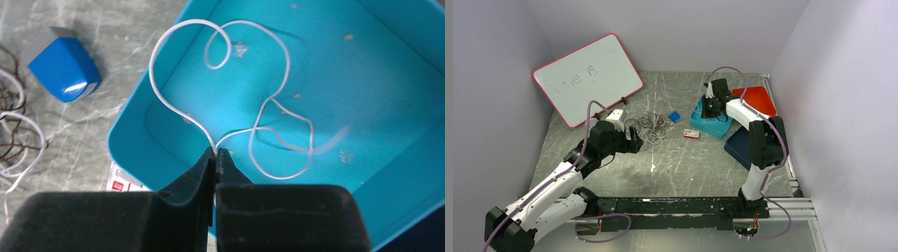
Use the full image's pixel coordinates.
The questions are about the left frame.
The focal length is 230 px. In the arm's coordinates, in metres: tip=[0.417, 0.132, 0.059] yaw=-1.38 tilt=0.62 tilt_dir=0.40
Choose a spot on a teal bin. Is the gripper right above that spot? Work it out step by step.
Teal bin: at (367, 63)
Spot straight below the gripper: (228, 132)
Gap right in the picture ≈ 0.102 m
Gap up in the picture ≈ 0.058 m
Picture right, in the arm's axes = (cos(yaw), sin(yaw)) = (cos(-1.38), sin(-1.38)) = (0.190, -0.982)
Picture up, in the arm's axes = (-sin(yaw), cos(yaw)) = (0.982, 0.190)
Move = gap right × picture right + gap up × picture up = 0.102 × (0.190, -0.982) + 0.058 × (0.982, 0.190) = (0.076, -0.089) m
New position = tip + move = (0.417, 0.132) + (0.076, -0.089) = (0.493, 0.043) m
Distance to move = √(0.076² + (-0.089)²) = 0.117 m
Lined up (within 0.02 m)? 0.117 ≥ 0.02, so no
